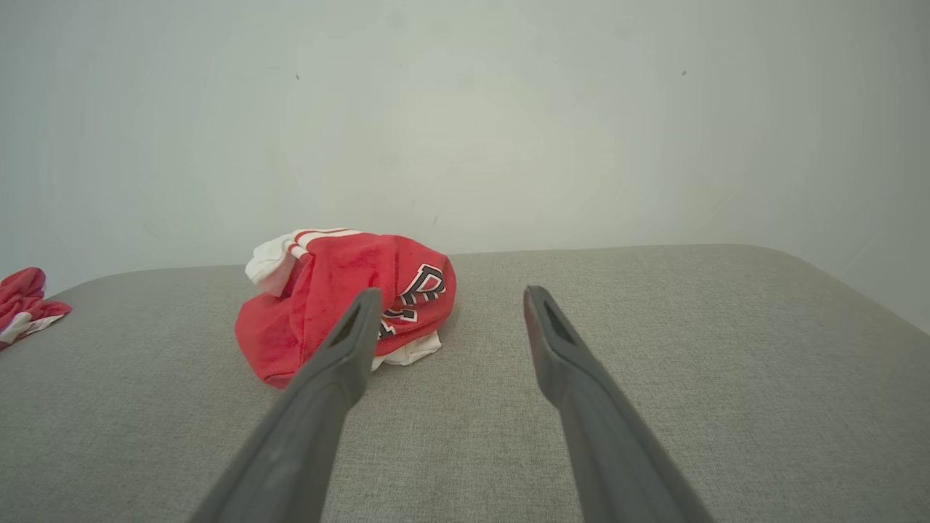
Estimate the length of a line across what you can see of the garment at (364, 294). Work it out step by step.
Real size ≈ 16.2 cm
Endpoints: (238, 318), (455, 278)
Size in pixels = sqrt((455 - 238)^2 + (318 - 278)^2) = 221 px
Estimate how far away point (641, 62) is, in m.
0.502
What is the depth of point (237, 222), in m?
0.676
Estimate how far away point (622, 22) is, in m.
0.485
